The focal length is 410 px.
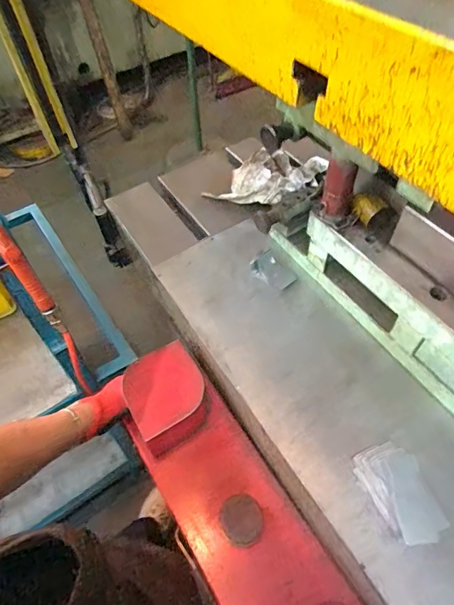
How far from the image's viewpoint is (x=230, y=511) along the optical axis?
0.61 m

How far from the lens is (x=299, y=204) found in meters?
0.71

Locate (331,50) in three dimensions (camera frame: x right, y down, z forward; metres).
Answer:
(0.073, -0.177, 0.285)

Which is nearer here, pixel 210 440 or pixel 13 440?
pixel 13 440

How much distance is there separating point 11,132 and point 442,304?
2.50 meters

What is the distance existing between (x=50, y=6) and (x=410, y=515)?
9.425ft

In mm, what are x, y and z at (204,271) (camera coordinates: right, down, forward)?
(-41, -57, 750)

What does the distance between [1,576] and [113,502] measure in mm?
1172

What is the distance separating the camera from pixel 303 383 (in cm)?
61.9

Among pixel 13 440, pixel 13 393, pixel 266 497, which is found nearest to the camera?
pixel 13 440

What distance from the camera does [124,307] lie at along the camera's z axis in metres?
2.17

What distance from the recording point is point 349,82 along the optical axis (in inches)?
11.33

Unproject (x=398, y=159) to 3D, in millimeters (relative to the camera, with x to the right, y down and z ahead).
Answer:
(118, -99, 286)

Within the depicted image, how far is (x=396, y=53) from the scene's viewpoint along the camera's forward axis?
0.24 meters

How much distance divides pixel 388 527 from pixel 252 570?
19.5cm

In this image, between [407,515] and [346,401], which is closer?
[407,515]

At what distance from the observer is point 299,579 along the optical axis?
0.57 m

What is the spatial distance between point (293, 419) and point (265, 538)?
0.558ft

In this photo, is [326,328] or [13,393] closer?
[326,328]

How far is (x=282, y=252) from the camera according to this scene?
0.77 meters

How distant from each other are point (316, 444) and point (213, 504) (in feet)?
0.59

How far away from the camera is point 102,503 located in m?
1.30

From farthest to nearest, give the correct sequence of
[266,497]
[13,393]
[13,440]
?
[13,393]
[266,497]
[13,440]
